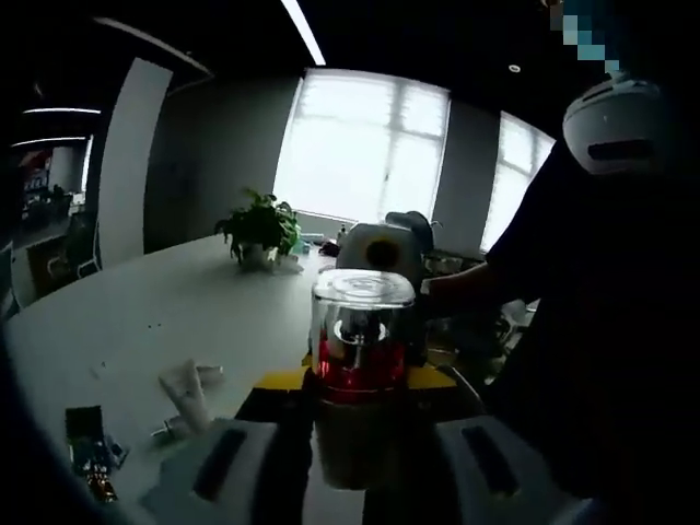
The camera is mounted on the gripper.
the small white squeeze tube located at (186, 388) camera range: 19.3 cm
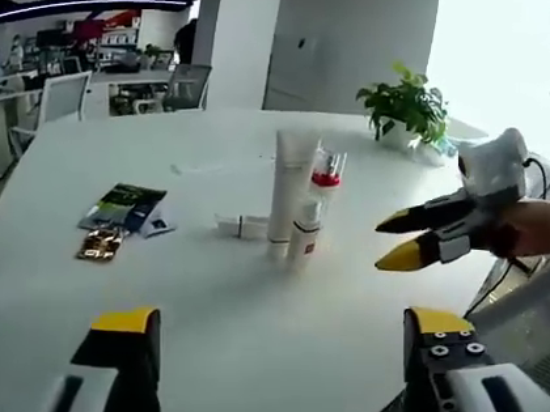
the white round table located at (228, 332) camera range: 28.2 cm
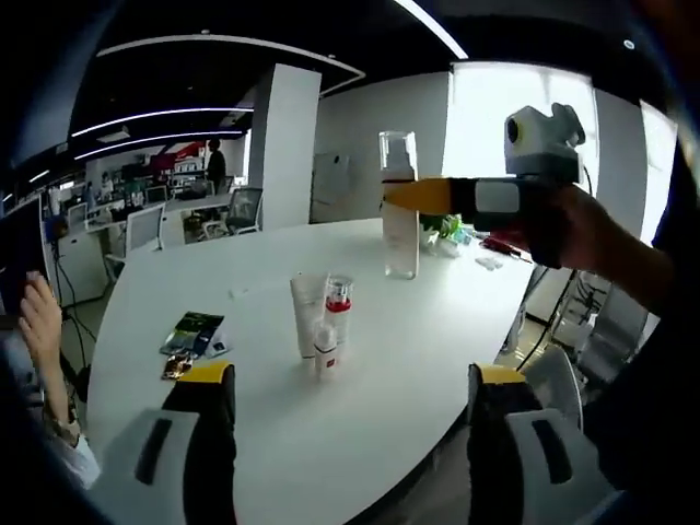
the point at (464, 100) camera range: 193.3 cm
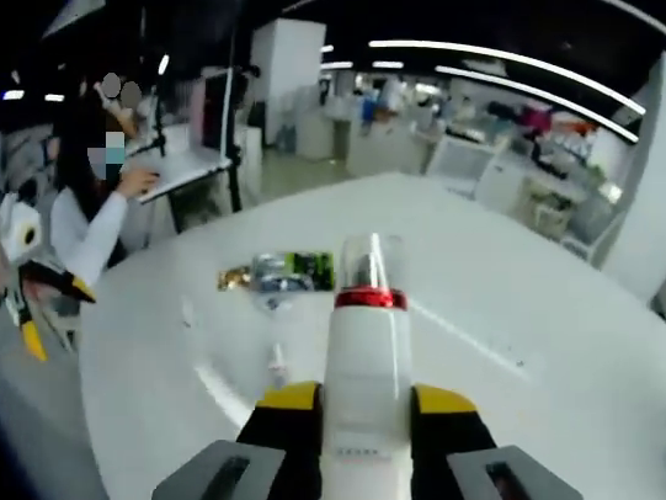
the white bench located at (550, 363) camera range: 28.8 cm
